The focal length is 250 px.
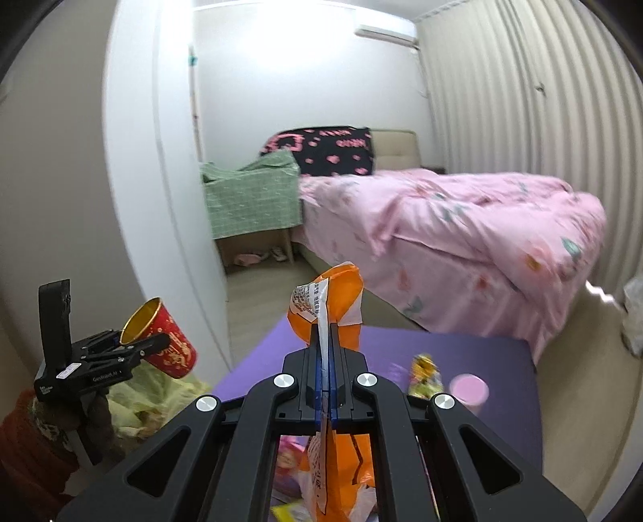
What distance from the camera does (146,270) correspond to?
0.43 meters

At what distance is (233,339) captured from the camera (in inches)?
50.94

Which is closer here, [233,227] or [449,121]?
[233,227]

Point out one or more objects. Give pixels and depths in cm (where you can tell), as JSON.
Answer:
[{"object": "yellow-green bag", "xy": [157, 398]}, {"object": "cup", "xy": [171, 345], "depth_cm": 22.5}, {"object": "pink-lidded tub", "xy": [468, 390], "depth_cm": 24.8}, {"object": "orange snack bag", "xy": [334, 293], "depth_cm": 13.3}, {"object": "white wall", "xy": [161, 201], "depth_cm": 59.7}, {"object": "pink bed", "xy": [442, 241], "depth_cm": 58.8}]

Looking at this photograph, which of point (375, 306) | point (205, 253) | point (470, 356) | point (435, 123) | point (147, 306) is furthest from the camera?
point (435, 123)

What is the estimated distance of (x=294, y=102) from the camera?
1.91 metres

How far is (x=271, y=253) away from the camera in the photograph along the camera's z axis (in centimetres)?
223.8

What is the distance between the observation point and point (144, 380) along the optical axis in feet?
1.37

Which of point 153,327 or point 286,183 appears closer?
point 153,327

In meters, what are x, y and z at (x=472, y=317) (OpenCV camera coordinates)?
(0.363, 0.112, 0.512)

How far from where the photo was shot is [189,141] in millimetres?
1114

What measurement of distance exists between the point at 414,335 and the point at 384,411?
1.402 feet

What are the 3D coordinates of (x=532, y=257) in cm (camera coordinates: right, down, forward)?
(39.2, -2.4, 33.9)

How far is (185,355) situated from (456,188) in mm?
1023

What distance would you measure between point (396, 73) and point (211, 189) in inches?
92.89

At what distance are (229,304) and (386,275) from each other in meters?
1.17

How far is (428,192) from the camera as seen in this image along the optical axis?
2.858 ft

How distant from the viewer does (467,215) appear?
0.50 m
